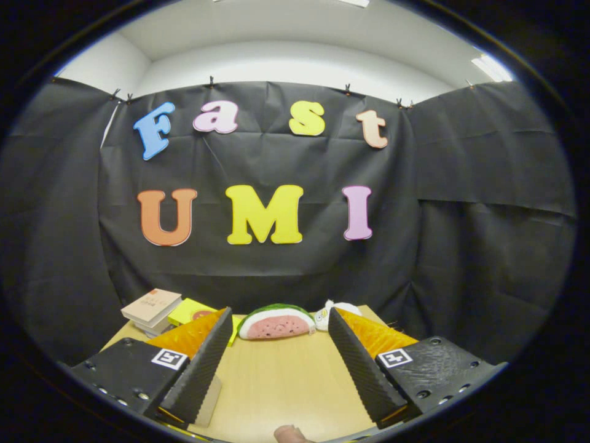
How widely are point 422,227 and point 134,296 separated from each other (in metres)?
1.753

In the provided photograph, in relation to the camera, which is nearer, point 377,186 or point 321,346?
point 321,346

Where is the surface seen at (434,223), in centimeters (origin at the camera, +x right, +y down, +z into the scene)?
(80.7, 0.5, 93.1)

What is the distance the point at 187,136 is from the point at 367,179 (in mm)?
997

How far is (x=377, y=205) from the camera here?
1.013 metres

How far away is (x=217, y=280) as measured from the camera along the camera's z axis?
0.864 m

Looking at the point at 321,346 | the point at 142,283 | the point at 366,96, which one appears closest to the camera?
the point at 321,346

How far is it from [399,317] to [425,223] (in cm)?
73.9

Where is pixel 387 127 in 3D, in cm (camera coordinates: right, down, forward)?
(61.1, -70.6, 104.8)

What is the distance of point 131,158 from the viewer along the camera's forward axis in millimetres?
752

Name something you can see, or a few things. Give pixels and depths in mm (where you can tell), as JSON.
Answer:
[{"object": "person", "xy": [288, 434]}, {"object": "small white plush", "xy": [324, 319], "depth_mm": 695}, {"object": "yellow-green box", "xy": [190, 312], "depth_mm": 616}, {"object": "watermelon-slice plush", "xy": [276, 322], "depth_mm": 623}, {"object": "wooden table", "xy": [280, 381]}]

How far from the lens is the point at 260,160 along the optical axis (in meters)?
0.917

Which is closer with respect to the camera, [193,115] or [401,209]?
[193,115]

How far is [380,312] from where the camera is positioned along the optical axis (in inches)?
40.70

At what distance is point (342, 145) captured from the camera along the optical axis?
0.999 m

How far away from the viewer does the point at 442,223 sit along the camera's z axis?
87.9 cm

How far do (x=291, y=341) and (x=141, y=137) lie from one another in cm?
136.8

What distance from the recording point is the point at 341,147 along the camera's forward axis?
3.273 ft
